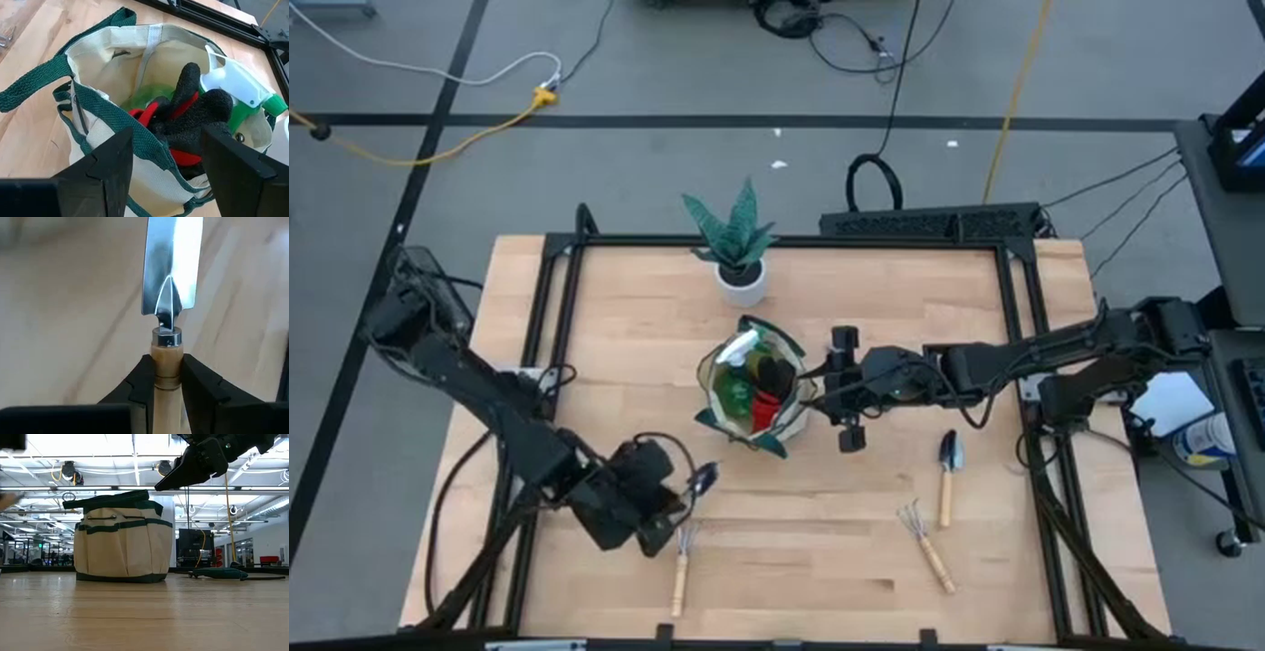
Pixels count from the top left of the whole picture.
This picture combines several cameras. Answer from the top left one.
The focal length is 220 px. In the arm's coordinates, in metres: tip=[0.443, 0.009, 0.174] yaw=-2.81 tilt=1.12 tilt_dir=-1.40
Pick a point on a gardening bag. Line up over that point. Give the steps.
Gardening bag: pixel (124, 95)
Going straight down, the gripper lands at: (138, 170)
Gap right in the picture ≈ -0.006 m
Gap up in the picture ≈ 0.100 m
Picture right, in the arm's axes = (cos(yaw), sin(yaw)) = (cos(-2.81), sin(-2.81)) = (-0.946, -0.326)
Picture up, in the arm's axes = (-sin(yaw), cos(yaw)) = (0.326, -0.946)
Move = gap right * picture right + gap up * picture up = -0.006 * (-0.946, -0.326) + 0.100 * (0.326, -0.946) = (0.038, -0.093) m
Goal = tip + move = (0.443, 0.009) + (0.038, -0.093) = (0.481, -0.084) m
Distance to move = sqrt(0.038^2 + (-0.093)^2) = 0.100 m
Already lined up (within 0.02 m)? 0.100 >= 0.02, so no
